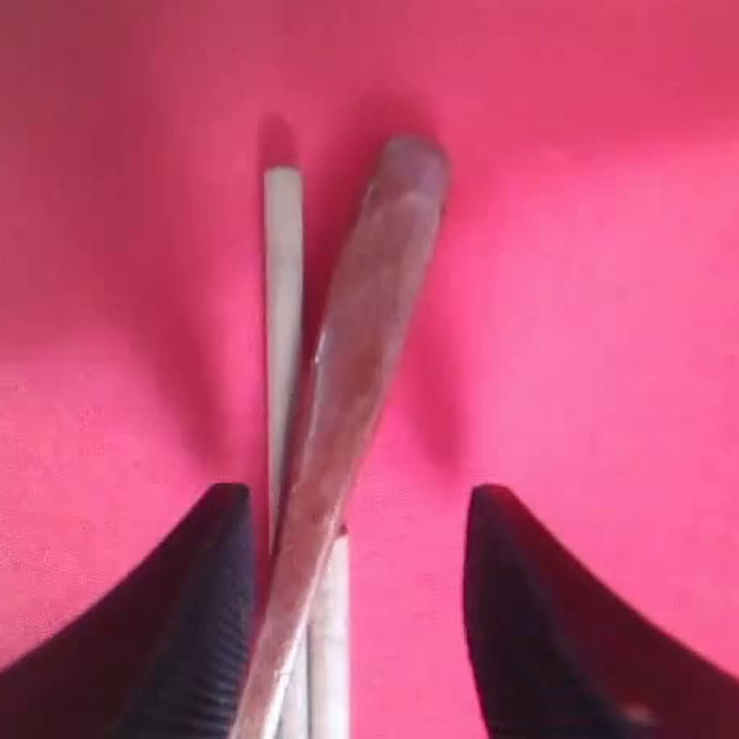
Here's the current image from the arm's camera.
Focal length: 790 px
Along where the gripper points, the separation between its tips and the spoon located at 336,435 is 0.01 m.
